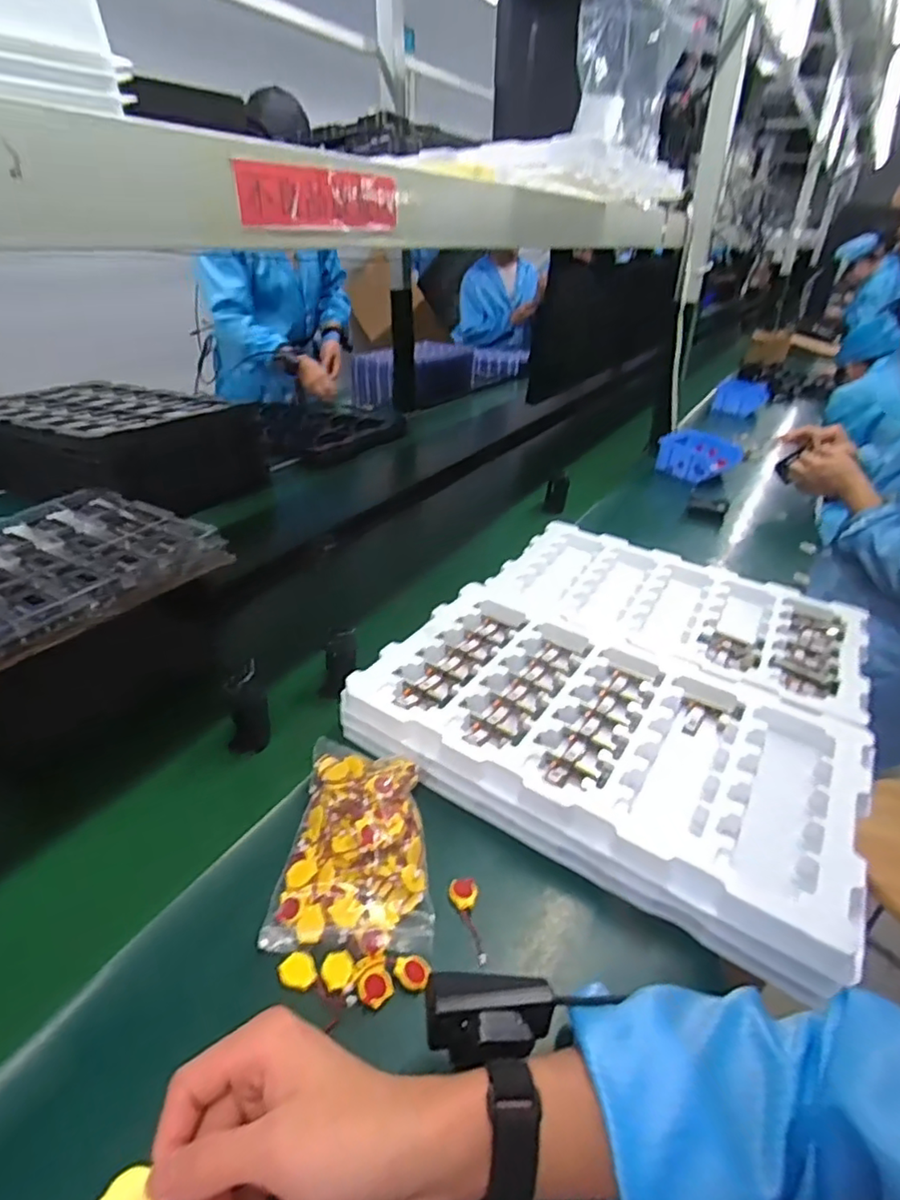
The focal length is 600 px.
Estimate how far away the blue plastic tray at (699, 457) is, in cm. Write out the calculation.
Edge pixels: (660, 440), (742, 462)
Actual size ≈ 18.2 cm
Size in pixels = √((742 − 660)² + (462 − 440)²) = 85 px
Depth = focal length × actual size / size in pixels = 600 × 18.2 / 85 = 128.5 cm
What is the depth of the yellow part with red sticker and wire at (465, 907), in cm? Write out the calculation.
Edge pixels: (468, 877), (480, 968)
Actual size ≈ 6.6 cm
Size in pixels = √((480 − 468)² + (968 − 877)²) = 92 px
Depth = focal length × actual size / size in pixels = 600 × 6.6 / 92 = 43.0 cm
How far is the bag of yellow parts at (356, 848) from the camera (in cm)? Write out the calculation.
Edge pixels: (327, 739), (327, 948)
Actual size ≈ 16.3 cm
Size in pixels = 948 − 739 = 209 px
Depth = focal length × actual size / size in pixels = 600 × 16.3 / 209 = 46.8 cm
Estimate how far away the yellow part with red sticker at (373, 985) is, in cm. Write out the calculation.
Edge pixels: (389, 973), (360, 1003)
Actual size ≈ 2.7 cm
Size in pixels = √((389 − 360)² + (1003 − 973)²) = 42 px
Depth = focal length × actual size / size in pixels = 600 × 2.7 / 42 = 38.6 cm
